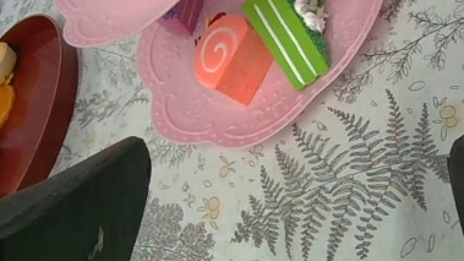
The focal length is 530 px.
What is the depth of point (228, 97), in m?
0.409
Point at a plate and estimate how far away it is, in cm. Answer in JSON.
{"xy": [197, 117], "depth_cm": 41.2}
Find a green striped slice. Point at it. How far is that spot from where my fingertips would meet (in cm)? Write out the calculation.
Where the fingertips would meet: at (298, 148), depth ≈ 14.9 cm
Green striped slice: at (268, 10), depth ≈ 35.3 cm
Forward = object depth - fingertip depth = 35.3 - 14.9 = 20.4 cm
Right of the fingertips ≈ -2.1 cm
Down from the fingertips ≈ -6.7 cm
Straight-line distance = sqrt(forward^2 + right^2 + down^2) = sqrt(20.4^2 + (-2.1)^2 + (-6.7)^2) = 21.6 cm
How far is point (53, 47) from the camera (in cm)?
65.0
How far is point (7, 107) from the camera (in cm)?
65.9
